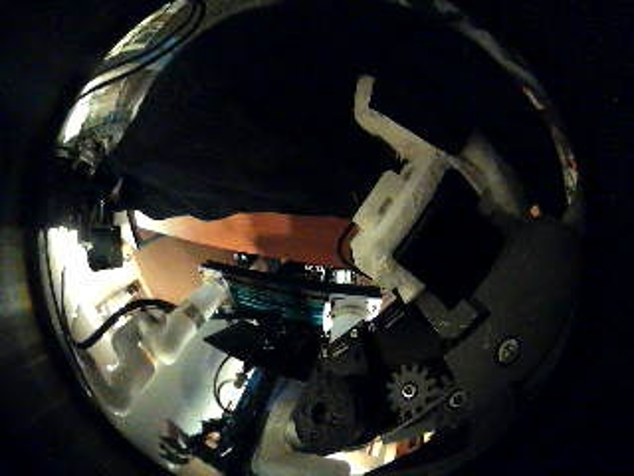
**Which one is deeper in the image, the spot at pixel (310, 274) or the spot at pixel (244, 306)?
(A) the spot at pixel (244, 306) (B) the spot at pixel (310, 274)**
(A) the spot at pixel (244, 306)

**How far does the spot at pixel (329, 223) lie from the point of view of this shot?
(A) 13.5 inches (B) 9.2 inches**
(B) 9.2 inches

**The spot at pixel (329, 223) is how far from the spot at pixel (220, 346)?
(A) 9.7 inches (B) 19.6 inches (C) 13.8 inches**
(B) 19.6 inches

